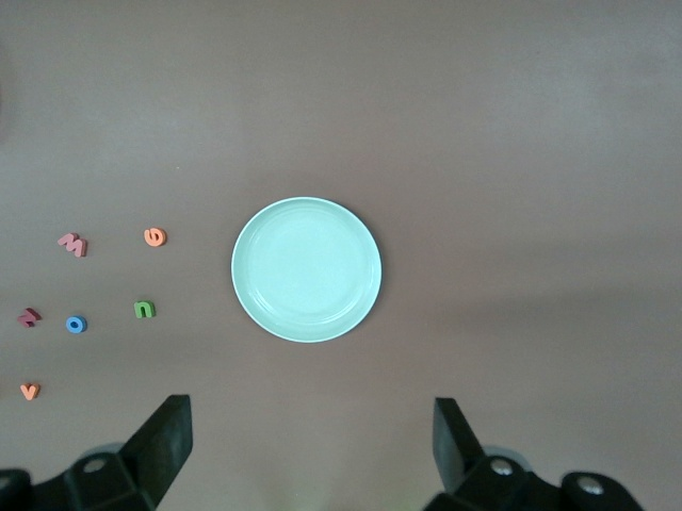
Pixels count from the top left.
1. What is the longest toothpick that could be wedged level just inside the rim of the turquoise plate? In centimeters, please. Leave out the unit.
19
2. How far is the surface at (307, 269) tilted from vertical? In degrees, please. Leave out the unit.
90
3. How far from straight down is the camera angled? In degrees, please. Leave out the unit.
12
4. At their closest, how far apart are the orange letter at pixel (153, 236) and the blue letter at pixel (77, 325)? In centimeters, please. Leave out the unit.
15
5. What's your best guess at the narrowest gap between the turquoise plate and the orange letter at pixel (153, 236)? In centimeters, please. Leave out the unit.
10
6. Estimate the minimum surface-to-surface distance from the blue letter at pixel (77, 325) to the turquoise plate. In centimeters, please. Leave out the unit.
24
